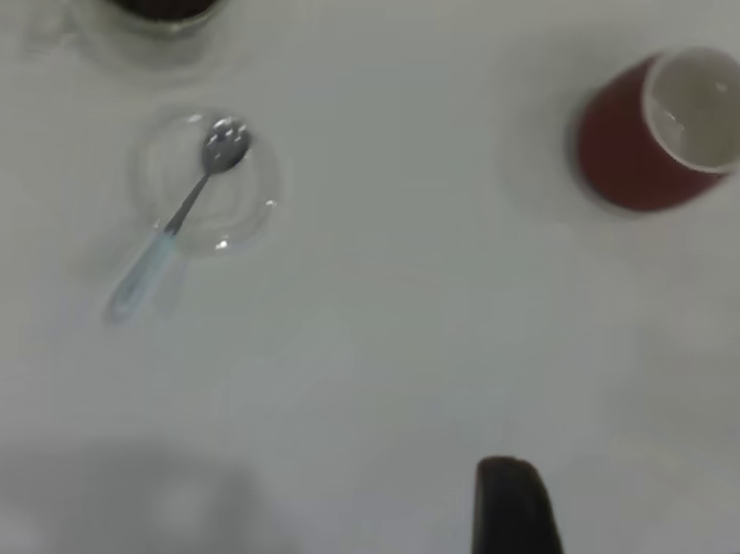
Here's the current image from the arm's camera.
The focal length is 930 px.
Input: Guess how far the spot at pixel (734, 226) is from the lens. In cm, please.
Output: 63.8 cm
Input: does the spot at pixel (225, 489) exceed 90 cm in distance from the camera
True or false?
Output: false
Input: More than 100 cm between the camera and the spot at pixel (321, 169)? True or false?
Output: false
